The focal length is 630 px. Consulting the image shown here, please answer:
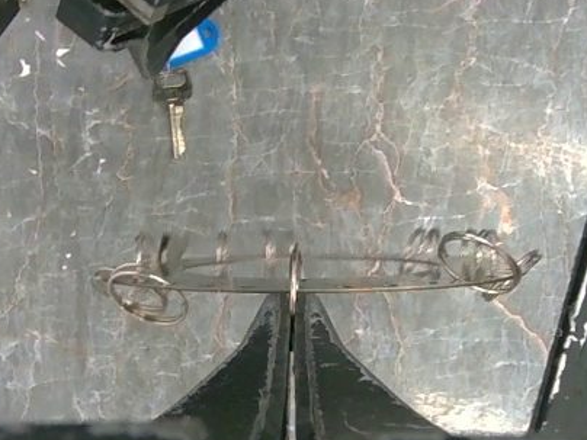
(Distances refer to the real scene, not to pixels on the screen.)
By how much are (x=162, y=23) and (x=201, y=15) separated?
0.082 ft

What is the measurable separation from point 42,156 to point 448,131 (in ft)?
0.803

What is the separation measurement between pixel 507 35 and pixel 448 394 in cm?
21.4

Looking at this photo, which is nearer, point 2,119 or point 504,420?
point 504,420

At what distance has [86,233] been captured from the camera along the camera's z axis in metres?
0.381

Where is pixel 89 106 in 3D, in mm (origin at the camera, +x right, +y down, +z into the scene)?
(-124, -69, 384)

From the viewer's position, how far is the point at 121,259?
0.379 meters

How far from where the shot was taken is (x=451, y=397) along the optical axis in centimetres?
36.4

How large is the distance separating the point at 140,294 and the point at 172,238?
0.038 m

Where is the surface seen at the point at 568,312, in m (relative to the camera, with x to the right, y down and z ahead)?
(0.160, 0.054, 0.363)

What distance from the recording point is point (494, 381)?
362 millimetres

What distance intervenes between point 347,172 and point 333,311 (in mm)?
83

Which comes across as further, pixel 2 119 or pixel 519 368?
pixel 2 119

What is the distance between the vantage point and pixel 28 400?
14.92 inches

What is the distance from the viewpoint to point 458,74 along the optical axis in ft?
1.217

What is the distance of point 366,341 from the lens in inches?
14.48

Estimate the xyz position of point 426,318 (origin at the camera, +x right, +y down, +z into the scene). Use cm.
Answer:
(7.8, 5.8, 36.6)

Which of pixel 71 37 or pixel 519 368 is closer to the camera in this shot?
pixel 519 368

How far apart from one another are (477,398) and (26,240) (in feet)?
0.934

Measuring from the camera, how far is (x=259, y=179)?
0.376 m

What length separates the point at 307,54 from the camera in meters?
0.377
